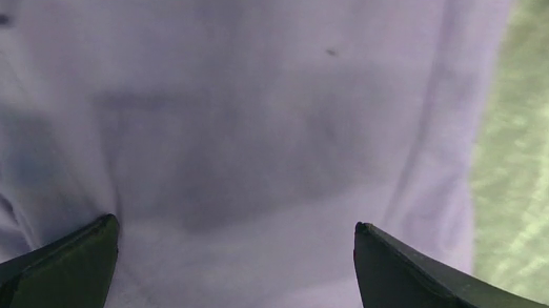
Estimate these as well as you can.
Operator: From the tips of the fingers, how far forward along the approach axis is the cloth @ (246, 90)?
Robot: Around 1.5 inches forward.
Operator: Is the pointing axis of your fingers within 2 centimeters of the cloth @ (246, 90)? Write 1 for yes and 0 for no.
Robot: 0
